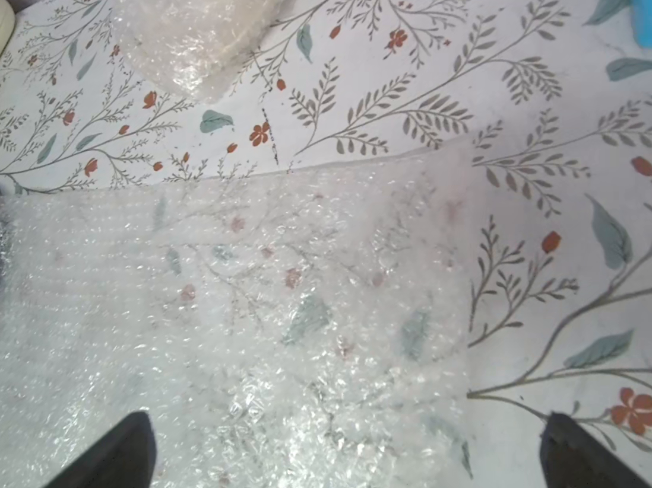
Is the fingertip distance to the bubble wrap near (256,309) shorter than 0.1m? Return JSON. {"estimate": false}
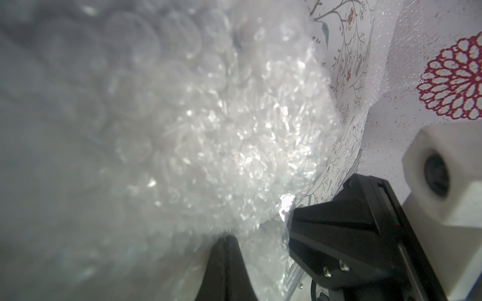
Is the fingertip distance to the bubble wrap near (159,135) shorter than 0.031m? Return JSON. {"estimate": false}
